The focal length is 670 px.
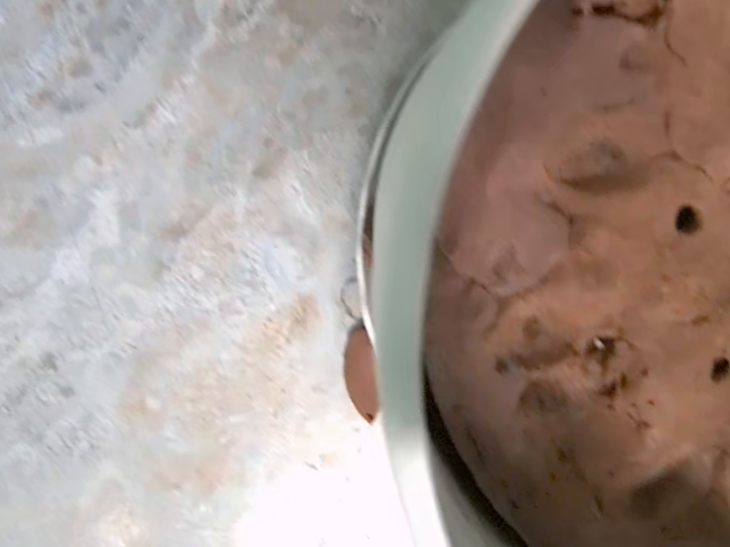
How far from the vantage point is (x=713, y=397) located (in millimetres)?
174

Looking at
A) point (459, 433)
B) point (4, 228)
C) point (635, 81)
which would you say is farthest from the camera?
point (4, 228)

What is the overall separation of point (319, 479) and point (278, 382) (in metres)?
0.044

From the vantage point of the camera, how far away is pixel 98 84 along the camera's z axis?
0.276 meters

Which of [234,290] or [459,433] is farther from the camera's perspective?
[234,290]

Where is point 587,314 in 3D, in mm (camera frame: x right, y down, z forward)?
(59, 10, 172)

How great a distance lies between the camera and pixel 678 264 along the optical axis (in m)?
0.167

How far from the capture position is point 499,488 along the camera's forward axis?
18.4cm

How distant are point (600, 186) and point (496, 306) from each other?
40mm

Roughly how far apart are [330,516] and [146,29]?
0.678 feet

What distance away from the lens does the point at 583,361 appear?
0.575 feet

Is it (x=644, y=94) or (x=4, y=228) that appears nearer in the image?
(x=644, y=94)

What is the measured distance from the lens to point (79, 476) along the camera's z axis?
0.304 m

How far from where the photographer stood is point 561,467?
7.21 inches

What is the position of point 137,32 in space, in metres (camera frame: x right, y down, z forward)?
(-0.089, -0.091, 0.272)

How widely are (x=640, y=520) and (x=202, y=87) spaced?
0.216m

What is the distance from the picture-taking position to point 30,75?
27.5cm

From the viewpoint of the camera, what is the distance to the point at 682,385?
174mm

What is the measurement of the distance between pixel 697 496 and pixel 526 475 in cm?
4.9

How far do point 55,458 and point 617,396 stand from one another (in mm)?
234

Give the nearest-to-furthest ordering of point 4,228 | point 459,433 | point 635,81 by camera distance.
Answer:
point 635,81, point 459,433, point 4,228

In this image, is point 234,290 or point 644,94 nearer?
point 644,94

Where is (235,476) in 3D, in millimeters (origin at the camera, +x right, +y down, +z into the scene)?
(-52, 79, 304)
